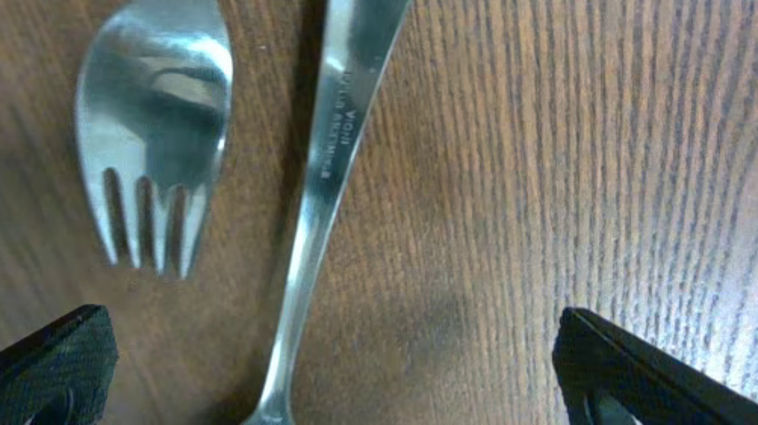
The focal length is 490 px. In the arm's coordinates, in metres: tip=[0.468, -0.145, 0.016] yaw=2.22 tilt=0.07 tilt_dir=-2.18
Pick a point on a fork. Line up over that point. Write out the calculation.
Fork: pixel (153, 106)
Where the gripper would land: (330, 264)
Error right in the picture ~ -0.032 m
Error up in the picture ~ 0.043 m
Picture right, in the arm's axes = (cos(yaw), sin(yaw)) = (cos(2.22), sin(2.22)) = (-0.605, 0.797)
Picture up, in the arm's axes = (-sin(yaw), cos(yaw)) = (-0.797, -0.605)
Move = error right * picture right + error up * picture up = -0.032 * (-0.605, 0.797) + 0.043 * (-0.797, -0.605) = (-0.015, -0.052) m
New position = tip + move = (0.468, -0.145) + (-0.015, -0.052) = (0.453, -0.197) m
Length of the move = sqrt((-0.015)**2 + (-0.052)**2) = 0.054 m
Lined up already (within 0.02 m)? 0.054 >= 0.02, so no
